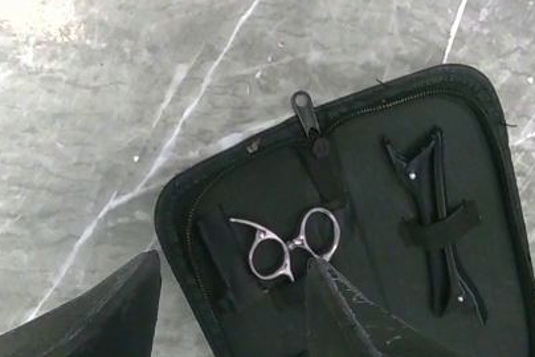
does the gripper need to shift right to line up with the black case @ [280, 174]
yes
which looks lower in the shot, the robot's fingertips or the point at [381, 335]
The point at [381, 335] is lower in the shot.
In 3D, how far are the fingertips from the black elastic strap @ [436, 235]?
Approximately 18.6 cm.
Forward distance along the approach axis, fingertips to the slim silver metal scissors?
Roughly 8.2 cm ahead of the tips.
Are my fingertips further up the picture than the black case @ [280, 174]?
No.
